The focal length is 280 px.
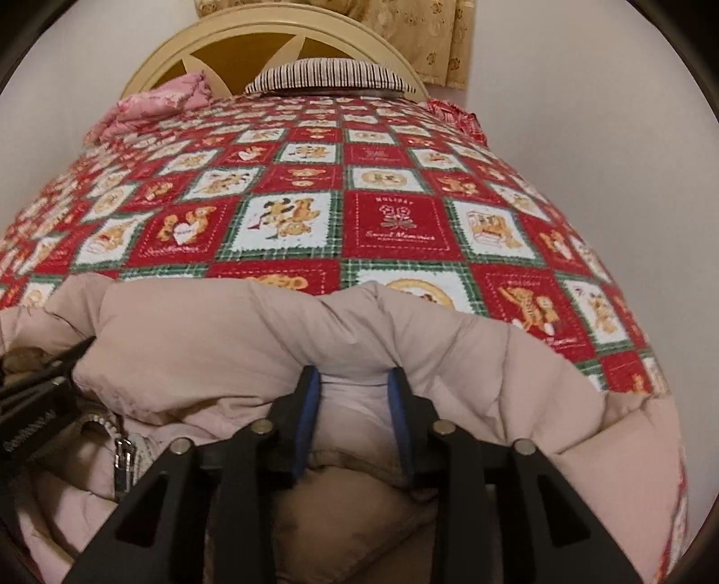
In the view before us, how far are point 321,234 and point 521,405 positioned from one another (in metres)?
0.172

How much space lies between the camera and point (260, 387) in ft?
0.341

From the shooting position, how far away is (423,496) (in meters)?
0.082

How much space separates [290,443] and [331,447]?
0.029 metres

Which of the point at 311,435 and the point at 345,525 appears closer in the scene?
the point at 345,525

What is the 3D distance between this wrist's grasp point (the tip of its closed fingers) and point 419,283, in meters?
0.080

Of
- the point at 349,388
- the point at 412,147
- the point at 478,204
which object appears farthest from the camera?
the point at 412,147

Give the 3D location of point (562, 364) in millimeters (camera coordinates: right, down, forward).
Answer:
(106, 29, 106)

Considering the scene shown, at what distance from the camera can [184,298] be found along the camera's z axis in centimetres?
10.9

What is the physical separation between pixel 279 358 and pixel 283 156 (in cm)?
30.5

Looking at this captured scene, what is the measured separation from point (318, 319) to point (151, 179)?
36.0 cm

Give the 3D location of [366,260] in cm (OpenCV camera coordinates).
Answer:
(1.0, -3.1, 18.5)

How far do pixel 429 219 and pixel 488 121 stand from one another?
5.163 ft

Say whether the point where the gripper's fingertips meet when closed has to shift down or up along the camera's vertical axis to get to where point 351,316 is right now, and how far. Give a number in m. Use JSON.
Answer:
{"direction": "up", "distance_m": 0.032}

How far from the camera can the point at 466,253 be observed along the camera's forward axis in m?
0.200

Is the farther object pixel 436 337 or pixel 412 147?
pixel 412 147

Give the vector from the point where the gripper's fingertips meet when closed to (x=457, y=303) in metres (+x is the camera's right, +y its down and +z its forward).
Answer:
(0.066, -0.038, 0.035)

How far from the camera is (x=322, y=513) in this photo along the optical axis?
0.075m

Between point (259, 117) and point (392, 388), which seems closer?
point (392, 388)

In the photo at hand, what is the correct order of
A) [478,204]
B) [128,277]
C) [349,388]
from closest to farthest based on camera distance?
[349,388] → [128,277] → [478,204]

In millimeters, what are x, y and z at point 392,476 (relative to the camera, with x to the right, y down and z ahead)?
(15, 63, 87)

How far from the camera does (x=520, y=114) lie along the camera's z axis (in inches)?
44.38

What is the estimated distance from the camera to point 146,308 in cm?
10.4

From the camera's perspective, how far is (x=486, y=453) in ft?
0.221

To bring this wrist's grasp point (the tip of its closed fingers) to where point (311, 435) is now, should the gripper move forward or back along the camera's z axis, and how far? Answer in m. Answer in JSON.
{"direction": "back", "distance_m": 0.037}

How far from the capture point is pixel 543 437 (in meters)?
0.086

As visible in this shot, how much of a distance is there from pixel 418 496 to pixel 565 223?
429 mm
